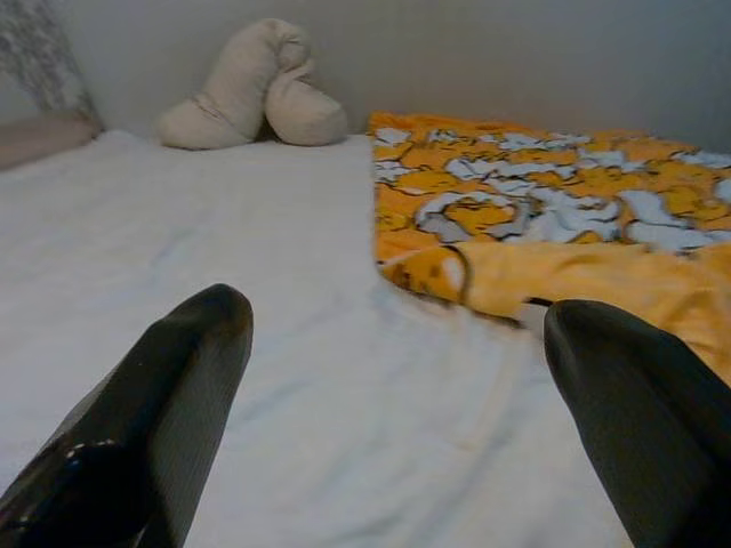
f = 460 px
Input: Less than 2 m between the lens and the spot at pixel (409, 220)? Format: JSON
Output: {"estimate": true}
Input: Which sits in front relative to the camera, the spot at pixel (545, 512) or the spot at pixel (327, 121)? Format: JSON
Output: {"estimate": "spot at pixel (545, 512)"}
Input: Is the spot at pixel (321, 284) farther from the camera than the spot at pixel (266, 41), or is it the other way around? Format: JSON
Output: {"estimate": "spot at pixel (266, 41)"}
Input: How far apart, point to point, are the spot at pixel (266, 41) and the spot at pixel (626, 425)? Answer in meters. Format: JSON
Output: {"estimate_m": 1.193}
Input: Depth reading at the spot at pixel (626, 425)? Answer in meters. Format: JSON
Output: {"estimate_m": 0.074}
